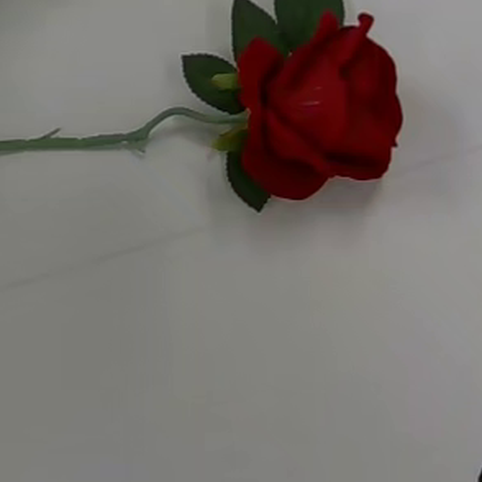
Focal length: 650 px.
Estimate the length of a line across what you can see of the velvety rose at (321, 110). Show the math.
Physical span ≈ 7.9 cm
Opposite edges: (318, 27), (324, 183)
Apparent span = sqrt((324 - 318)^2 + (183 - 27)^2) = 156 px
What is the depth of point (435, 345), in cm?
29.5
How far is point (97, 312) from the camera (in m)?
0.339
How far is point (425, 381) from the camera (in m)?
0.289
